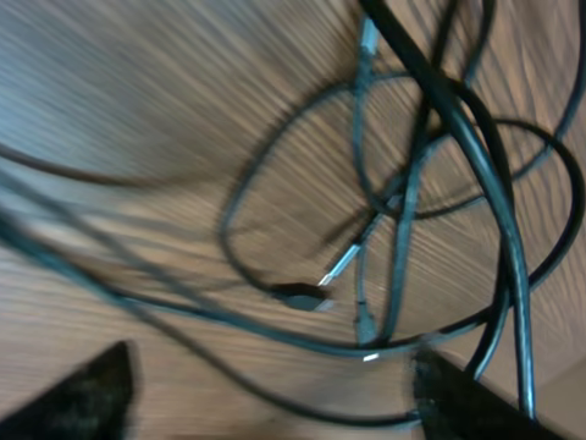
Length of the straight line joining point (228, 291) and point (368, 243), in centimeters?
Around 8.7 cm, point to point.
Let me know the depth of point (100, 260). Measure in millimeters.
175 mm, roughly.
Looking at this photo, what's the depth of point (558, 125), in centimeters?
Roughly 23.3 cm from the viewpoint.
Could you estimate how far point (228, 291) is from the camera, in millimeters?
Estimated at 222 mm.
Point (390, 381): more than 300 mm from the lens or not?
Yes
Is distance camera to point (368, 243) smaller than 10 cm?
No
